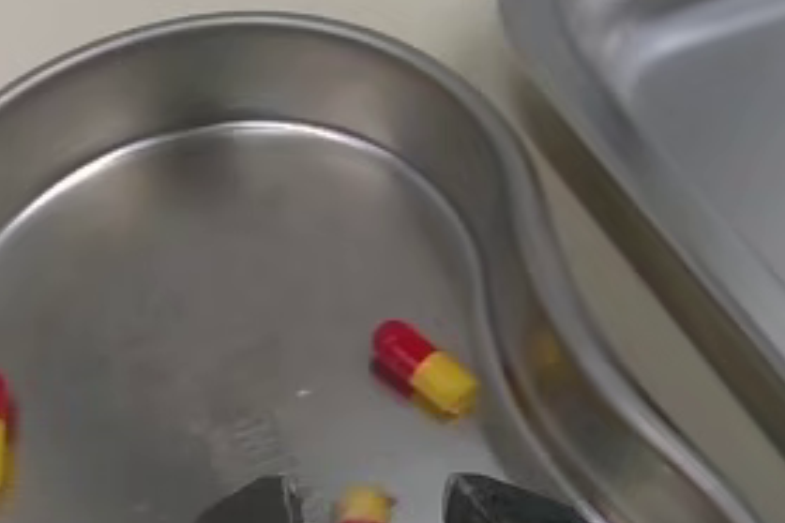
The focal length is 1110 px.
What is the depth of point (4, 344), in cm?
18.9
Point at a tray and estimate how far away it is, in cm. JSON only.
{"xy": [175, 226], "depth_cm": 20.1}
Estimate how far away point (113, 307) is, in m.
0.194
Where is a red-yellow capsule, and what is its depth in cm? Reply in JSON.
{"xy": [406, 358], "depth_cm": 18.0}
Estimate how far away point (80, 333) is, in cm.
19.1
